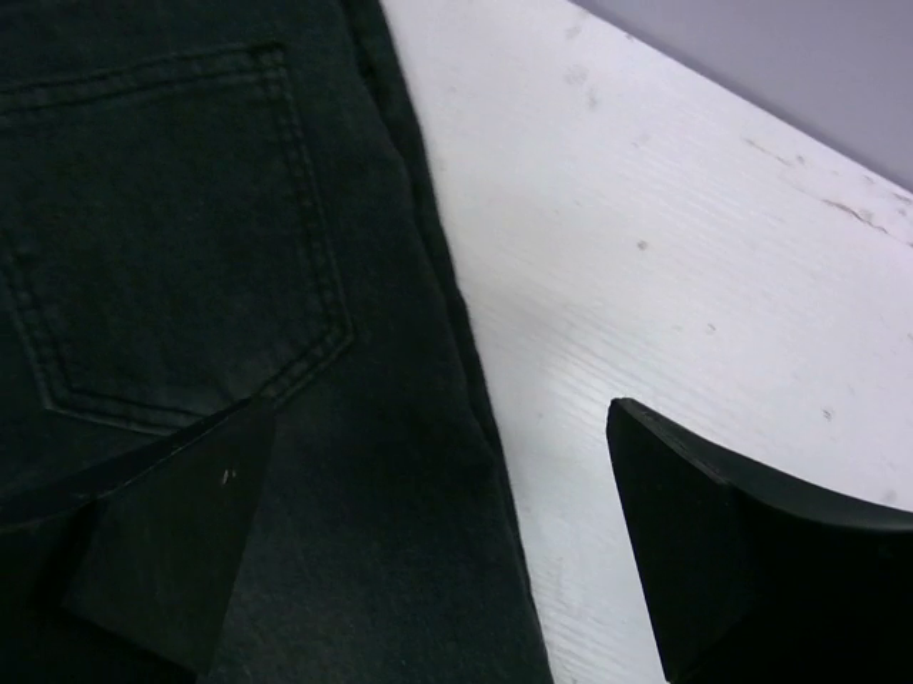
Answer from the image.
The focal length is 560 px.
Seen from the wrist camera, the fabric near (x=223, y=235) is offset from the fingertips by 8.2 centimeters to the left.
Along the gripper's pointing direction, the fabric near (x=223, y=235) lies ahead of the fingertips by 8.0 centimeters.
